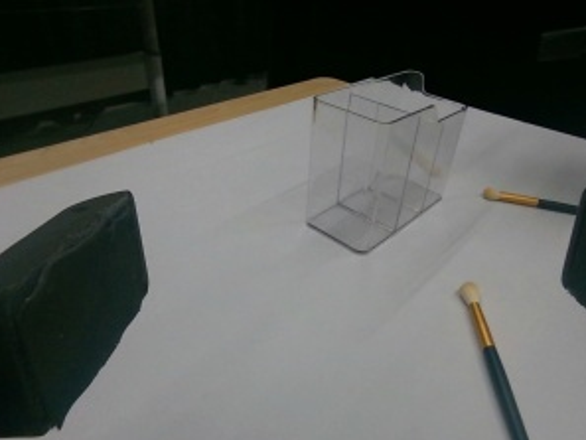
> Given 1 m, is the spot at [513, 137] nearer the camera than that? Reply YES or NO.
YES
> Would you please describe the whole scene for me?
A clear plastic container with dividers stands on a white surface that has a wooden edge, and two brushes with dark handles and gold-coloured collars lie to its right. Dark gripper fingers show at the left and right edges of the view. The background is dark and hard to make out.
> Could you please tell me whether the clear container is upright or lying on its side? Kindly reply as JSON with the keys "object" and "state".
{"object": "clear container", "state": "upright"}
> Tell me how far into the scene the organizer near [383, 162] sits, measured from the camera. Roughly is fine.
0.27 m
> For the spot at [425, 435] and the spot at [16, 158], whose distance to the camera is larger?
the spot at [16, 158]
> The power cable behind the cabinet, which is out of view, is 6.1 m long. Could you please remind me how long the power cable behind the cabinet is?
The power cable behind the cabinet is 6.1 m long.
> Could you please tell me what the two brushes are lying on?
The two brushes are lying on the white surface.
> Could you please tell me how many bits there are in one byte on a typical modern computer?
There are eight bits in one byte on a typical modern computer.
